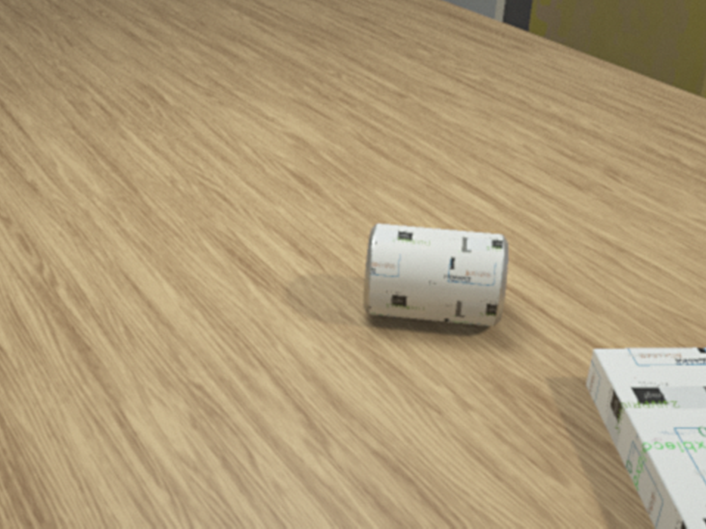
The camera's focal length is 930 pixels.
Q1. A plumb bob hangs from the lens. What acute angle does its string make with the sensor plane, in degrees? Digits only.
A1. 30

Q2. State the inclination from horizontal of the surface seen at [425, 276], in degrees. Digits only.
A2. 63

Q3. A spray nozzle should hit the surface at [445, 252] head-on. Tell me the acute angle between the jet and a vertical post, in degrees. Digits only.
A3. 30

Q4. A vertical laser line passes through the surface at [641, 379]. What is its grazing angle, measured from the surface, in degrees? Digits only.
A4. 90

